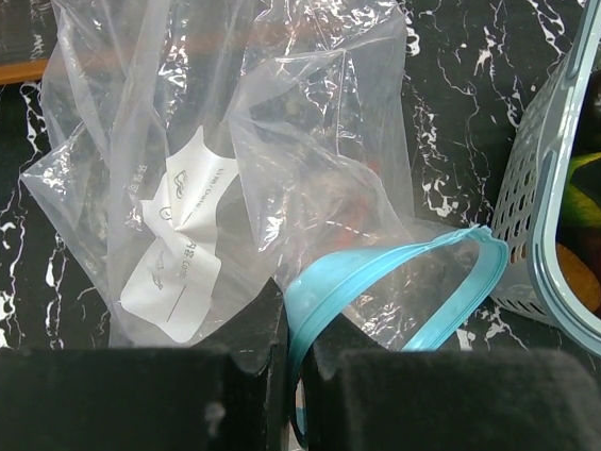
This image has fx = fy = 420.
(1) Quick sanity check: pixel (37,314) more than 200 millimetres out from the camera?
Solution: yes
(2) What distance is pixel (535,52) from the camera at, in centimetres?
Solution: 46.4 centimetres
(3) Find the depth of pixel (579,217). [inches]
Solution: 12.0 inches
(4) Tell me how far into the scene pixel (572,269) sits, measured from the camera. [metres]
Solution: 0.291 metres
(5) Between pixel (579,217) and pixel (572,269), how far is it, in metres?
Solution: 0.041 metres
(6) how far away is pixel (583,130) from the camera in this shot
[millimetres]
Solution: 303 millimetres
